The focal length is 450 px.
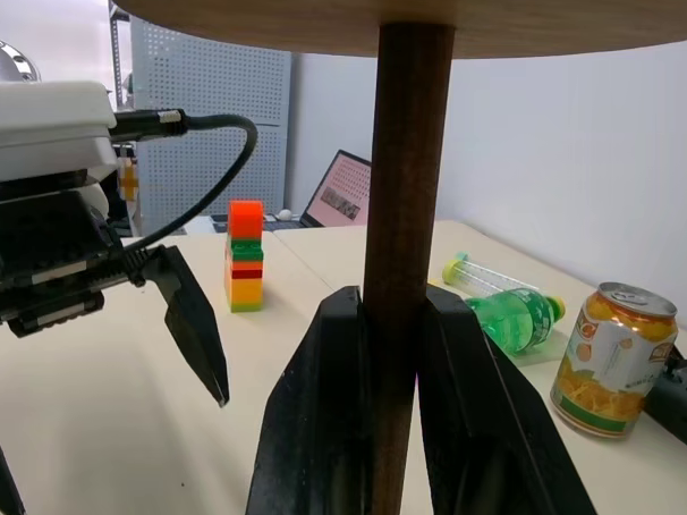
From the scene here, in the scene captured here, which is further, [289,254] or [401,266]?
[289,254]

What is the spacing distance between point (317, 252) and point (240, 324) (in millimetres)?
237

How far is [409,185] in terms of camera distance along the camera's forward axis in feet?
0.256

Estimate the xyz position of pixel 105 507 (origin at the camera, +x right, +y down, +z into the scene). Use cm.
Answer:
(-13.2, 13.9, 24.4)

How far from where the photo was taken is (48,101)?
0.427ft

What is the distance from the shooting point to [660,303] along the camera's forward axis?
0.336 metres

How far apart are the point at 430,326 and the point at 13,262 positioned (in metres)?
0.147

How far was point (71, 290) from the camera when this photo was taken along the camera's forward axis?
188mm

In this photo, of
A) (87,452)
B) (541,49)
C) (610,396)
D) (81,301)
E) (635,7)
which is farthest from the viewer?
(610,396)

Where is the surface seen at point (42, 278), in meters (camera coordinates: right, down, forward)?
(-0.109, 0.008, 0.160)

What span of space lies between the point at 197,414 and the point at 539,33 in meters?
0.318

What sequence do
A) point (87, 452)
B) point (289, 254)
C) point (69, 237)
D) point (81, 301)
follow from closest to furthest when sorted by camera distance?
1. point (69, 237)
2. point (81, 301)
3. point (87, 452)
4. point (289, 254)

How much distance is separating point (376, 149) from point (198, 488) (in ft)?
0.849

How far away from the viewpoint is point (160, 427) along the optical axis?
0.304m

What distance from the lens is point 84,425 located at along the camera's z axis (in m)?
0.295

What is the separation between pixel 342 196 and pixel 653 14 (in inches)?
45.50

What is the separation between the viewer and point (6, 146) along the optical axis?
125 mm

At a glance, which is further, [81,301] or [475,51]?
[81,301]

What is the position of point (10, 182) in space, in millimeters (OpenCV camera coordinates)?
(-116, -26, 153)

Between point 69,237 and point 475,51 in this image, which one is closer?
point 475,51

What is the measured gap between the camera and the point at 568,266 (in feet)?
2.298

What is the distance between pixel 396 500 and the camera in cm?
9.9

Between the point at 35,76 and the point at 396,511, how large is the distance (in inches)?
9.65
